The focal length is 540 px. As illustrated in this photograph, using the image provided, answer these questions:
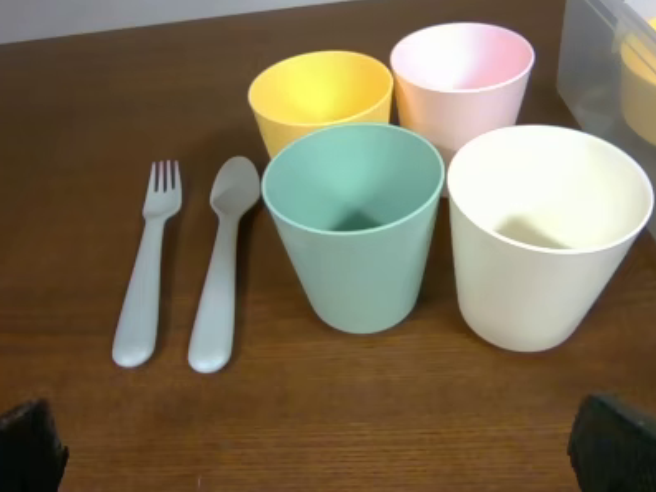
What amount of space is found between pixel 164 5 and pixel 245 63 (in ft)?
0.515

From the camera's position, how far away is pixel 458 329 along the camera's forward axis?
270mm

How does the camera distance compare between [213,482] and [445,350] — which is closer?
[213,482]

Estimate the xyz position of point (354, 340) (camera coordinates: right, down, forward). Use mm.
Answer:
(13, 48, 272)

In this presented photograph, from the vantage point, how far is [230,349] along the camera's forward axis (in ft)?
0.896

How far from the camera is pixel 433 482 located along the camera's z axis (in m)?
0.221

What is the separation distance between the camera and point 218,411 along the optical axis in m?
0.253

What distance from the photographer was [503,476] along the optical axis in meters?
0.219

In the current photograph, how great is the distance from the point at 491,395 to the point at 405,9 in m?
0.426

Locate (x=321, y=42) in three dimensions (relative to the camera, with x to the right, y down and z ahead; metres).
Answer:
(-0.007, -0.195, 0.507)

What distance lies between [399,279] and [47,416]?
16.8cm

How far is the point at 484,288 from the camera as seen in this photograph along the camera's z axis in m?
0.225

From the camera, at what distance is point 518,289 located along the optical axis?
0.212 m

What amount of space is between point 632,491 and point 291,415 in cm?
18.4

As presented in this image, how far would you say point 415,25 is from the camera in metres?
0.509

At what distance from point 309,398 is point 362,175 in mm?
112

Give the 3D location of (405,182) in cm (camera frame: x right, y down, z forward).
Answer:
(3.7, -3.1, 25.9)

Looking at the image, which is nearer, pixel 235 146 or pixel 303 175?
pixel 303 175

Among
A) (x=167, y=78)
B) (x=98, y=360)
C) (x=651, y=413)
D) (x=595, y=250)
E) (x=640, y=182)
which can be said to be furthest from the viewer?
(x=167, y=78)

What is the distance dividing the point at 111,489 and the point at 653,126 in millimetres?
310

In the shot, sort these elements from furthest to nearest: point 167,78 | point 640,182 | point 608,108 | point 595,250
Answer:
point 167,78
point 608,108
point 640,182
point 595,250

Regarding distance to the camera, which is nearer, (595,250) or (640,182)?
(595,250)

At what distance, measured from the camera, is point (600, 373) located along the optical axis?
9.64 inches
